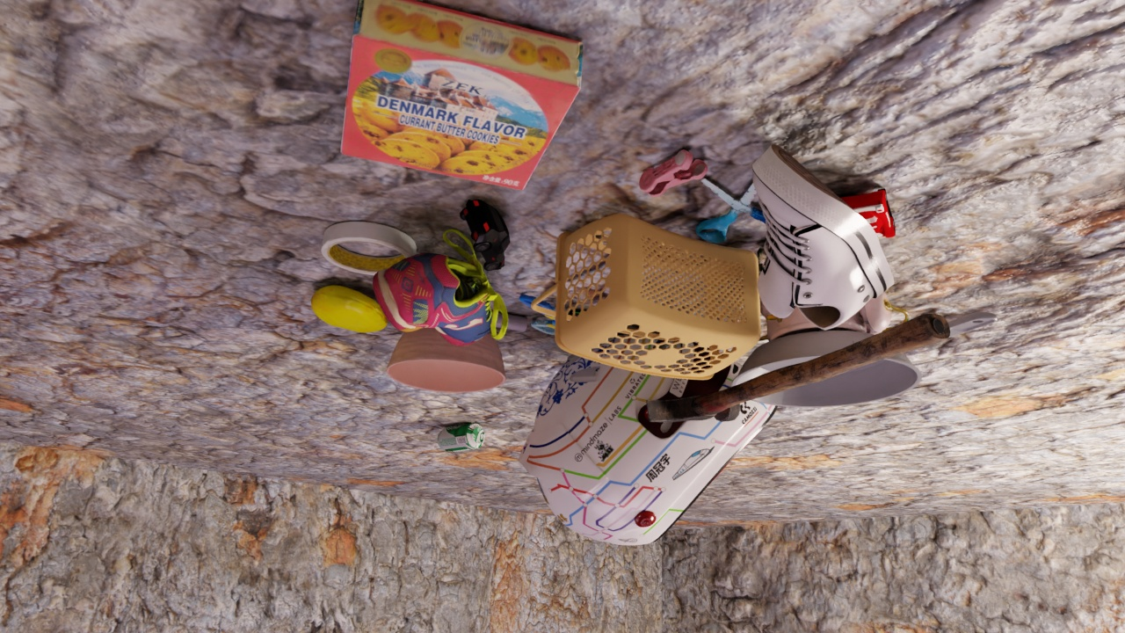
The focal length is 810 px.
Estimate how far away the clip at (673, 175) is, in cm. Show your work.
Edges: (639, 186), (705, 161)
True size ≈ 5.7 cm
Size in pixels = √((705 − 639)² + (186 − 161)²) = 71 px
Distance = focal length × true size ÷ size in pixels = 810 × 5.7 ÷ 71 = 65.0 cm
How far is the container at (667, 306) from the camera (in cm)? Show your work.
Edges: (547, 293), (758, 293)
True size ≈ 20.6 cm
Size in pixels = 758 − 547 = 211 px
Distance = focal length × true size ÷ size in pixels = 810 × 20.6 ÷ 211 = 79.1 cm
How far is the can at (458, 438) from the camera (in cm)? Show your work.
Edges: (437, 439), (485, 434)
True size ≈ 9.8 cm
Size in pixels = √((485 − 437)² + (439 − 434)²) = 48 px
Distance = focal length × true size ÷ size in pixels = 810 × 9.8 ÷ 48 = 165.4 cm
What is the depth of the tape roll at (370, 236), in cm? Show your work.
Edges: (323, 234), (416, 252)
True size ≈ 9.7 cm
Size in pixels = √((416 − 323)² + (252 − 234)²) = 95 px
Distance = focal length × true size ÷ size in pixels = 810 × 9.7 ÷ 95 = 82.7 cm
